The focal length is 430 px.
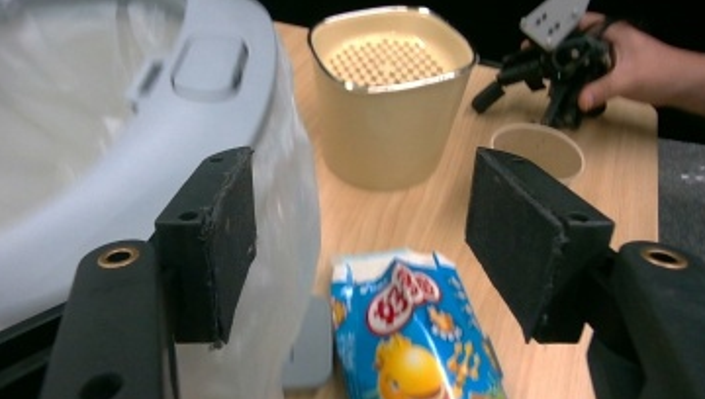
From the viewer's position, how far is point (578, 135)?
50.4cm

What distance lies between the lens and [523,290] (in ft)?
0.282

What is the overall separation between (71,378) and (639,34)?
0.529 metres

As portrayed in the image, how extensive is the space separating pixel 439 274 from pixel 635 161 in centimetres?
29.5

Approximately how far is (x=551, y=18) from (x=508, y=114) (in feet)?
0.443

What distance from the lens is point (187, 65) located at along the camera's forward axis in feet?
0.451

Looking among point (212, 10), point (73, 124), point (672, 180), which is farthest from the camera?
point (672, 180)

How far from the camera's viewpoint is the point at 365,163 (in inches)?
16.28

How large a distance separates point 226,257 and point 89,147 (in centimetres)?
22.1

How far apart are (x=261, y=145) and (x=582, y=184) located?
0.419 m

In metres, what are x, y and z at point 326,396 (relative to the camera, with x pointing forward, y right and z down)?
(0.308, -0.019, 0.142)

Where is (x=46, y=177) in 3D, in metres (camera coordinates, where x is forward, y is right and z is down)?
(0.241, -0.181, -0.013)

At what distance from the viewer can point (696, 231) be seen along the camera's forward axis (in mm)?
1122

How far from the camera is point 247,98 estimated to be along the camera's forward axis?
0.435 ft

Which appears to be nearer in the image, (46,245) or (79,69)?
(46,245)

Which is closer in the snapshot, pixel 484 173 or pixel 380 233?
pixel 484 173

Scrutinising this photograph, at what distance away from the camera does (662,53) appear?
428 millimetres

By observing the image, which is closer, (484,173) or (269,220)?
(484,173)

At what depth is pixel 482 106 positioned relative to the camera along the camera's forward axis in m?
0.523

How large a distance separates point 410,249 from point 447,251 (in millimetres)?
34

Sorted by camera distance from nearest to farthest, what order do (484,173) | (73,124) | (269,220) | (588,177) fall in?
(484,173) → (269,220) → (73,124) → (588,177)

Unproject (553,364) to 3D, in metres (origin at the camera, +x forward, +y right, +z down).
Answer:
(0.326, 0.150, 0.124)

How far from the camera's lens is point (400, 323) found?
0.293 metres
